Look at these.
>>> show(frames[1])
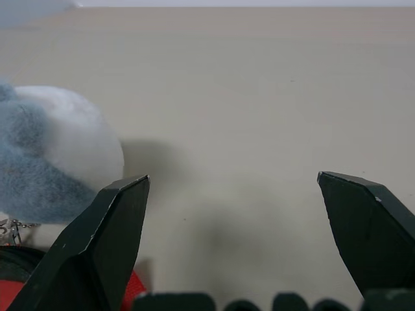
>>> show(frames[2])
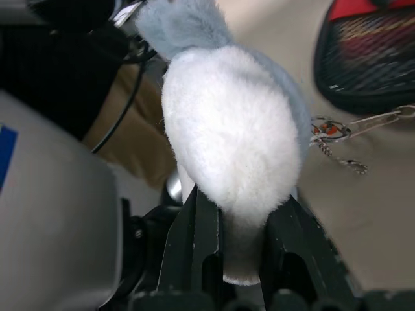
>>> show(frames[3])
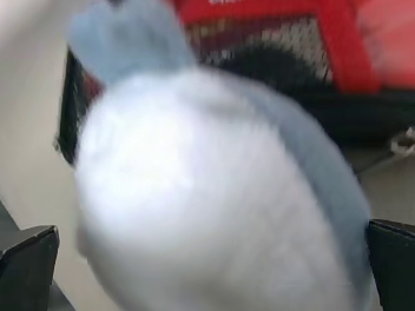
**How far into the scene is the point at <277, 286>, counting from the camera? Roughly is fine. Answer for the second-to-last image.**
62 millimetres.

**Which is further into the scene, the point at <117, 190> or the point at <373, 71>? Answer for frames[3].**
The point at <373, 71>.

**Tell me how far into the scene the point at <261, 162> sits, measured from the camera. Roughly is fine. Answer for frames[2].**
62 millimetres.

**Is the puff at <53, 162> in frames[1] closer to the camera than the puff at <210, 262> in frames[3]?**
Nope.

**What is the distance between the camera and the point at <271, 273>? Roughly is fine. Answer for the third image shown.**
87 millimetres.

